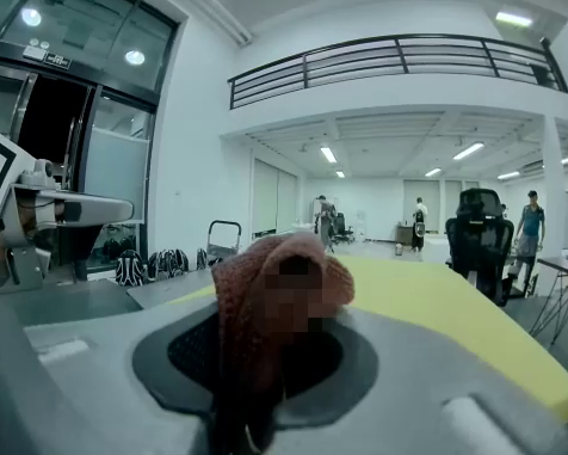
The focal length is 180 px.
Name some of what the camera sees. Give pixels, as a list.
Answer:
- cloth [272, 305]

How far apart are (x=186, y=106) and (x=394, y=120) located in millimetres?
3443

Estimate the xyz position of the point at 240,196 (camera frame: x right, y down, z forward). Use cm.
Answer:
(-93.8, -66.4, 377.8)

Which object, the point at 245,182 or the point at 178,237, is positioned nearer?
the point at 178,237

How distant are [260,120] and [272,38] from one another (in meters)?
2.018

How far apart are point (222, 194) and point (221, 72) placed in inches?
97.46

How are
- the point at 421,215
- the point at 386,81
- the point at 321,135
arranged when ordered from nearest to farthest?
the point at 386,81, the point at 321,135, the point at 421,215

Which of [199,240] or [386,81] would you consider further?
[199,240]

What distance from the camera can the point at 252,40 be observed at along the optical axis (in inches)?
103.27

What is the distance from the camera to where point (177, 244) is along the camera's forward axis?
250.3 cm

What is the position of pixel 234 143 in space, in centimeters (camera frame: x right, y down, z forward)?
(-100.1, -171.6, 336.0)

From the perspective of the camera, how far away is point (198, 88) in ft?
7.470

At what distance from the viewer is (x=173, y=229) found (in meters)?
2.415

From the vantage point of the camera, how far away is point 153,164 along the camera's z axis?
204.2cm

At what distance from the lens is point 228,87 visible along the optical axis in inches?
112.56

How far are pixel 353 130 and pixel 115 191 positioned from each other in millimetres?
4151

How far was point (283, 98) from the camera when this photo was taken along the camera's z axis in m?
2.343

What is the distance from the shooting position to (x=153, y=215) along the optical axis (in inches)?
83.34
